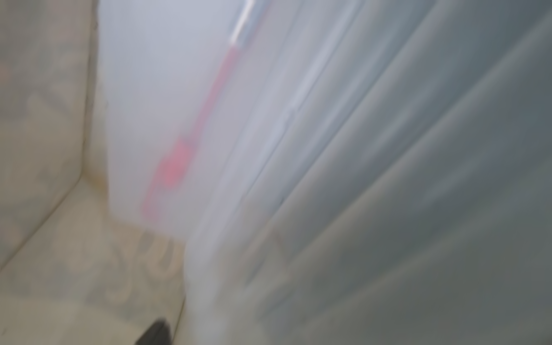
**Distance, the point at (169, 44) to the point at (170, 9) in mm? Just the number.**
11

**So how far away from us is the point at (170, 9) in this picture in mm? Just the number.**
83

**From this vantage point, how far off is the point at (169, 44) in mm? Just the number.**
91

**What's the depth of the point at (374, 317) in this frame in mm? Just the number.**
78

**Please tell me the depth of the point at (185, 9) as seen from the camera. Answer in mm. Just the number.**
82

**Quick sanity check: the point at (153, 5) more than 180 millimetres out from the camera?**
No.

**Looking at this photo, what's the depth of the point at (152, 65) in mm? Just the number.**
98

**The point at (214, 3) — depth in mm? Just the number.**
79

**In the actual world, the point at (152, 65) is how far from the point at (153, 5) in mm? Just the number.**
20

